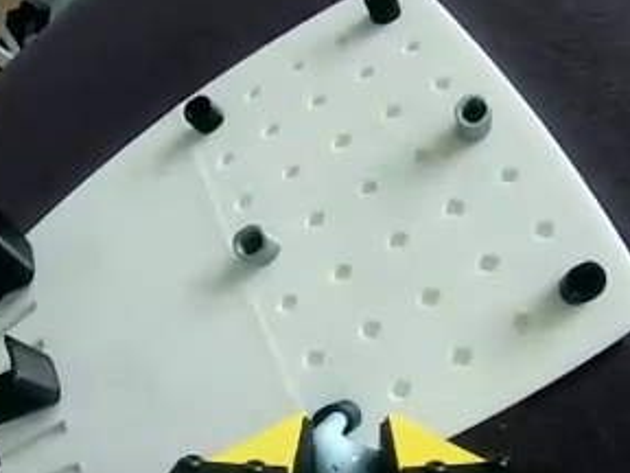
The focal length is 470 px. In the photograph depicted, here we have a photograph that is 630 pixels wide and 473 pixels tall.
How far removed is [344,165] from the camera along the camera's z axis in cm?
15.4

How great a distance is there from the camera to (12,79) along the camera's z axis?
0.28 meters

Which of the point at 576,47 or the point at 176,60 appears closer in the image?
the point at 576,47

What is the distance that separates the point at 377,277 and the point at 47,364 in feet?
0.47

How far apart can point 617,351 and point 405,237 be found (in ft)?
0.25

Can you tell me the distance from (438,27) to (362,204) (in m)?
0.07

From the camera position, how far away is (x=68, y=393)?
0.17 metres

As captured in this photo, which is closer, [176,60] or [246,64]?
[246,64]

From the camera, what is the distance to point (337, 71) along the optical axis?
0.17 m

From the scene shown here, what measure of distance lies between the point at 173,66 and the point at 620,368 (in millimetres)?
221

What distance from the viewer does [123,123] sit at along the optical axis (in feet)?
0.69

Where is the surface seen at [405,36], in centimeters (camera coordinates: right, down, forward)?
(3.3, -7.5, 16.0)

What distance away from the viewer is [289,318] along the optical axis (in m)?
0.15

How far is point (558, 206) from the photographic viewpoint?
0.13 metres

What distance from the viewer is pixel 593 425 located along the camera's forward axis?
0.362ft

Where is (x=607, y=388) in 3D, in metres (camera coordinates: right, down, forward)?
(0.086, 0.045, 0.112)

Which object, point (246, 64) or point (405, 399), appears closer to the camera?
point (405, 399)

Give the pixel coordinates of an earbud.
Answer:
[335, 452]
